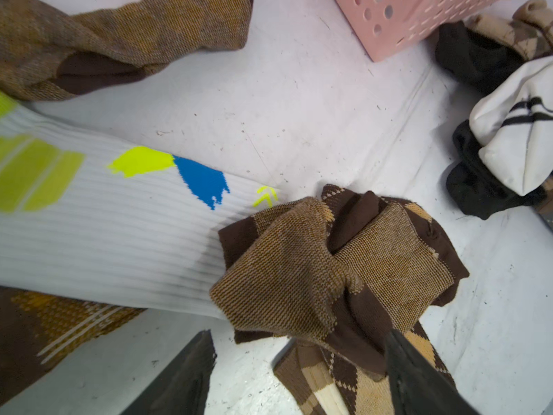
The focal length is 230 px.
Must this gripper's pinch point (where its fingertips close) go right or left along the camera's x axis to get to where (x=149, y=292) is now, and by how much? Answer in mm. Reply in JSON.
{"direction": "left", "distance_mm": 73}

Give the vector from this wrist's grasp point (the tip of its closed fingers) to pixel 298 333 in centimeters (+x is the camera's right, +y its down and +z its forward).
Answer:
(0.5, 0.9, 2.2)

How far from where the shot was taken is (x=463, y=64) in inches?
7.94

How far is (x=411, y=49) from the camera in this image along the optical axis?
0.215 meters

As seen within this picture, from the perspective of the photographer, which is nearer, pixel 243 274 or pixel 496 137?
pixel 243 274

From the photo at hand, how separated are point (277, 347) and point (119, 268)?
4.12 inches

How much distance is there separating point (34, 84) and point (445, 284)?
11.05 inches

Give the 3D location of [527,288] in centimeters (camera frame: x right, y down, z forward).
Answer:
(23.2, 7.0, 20.0)

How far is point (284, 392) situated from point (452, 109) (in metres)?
0.266

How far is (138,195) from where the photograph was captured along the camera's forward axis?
136 millimetres

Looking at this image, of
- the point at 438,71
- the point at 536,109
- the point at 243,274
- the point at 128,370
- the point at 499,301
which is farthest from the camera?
the point at 438,71

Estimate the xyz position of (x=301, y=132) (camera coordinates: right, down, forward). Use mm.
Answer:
(20, -55, 181)

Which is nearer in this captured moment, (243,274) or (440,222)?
(243,274)

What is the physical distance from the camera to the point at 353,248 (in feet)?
0.481

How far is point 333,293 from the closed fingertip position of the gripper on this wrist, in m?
0.029

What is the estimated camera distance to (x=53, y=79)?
139 millimetres

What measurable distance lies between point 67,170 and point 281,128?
0.430 feet

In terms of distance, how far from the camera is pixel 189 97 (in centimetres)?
16.9

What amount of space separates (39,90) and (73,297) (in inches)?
4.36

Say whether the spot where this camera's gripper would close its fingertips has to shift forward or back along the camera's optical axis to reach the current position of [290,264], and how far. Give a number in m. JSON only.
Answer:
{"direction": "forward", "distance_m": 0.027}

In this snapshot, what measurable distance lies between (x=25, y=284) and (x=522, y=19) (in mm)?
408

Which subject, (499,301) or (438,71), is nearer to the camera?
(499,301)

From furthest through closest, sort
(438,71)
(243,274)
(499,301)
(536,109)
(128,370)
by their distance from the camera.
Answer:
(438,71) → (499,301) → (536,109) → (128,370) → (243,274)

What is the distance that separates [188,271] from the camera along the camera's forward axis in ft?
0.450

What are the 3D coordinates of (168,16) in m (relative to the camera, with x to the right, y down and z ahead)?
(-0.065, -0.109, 0.147)

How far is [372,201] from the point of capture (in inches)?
6.25

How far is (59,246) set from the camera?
4.71 inches
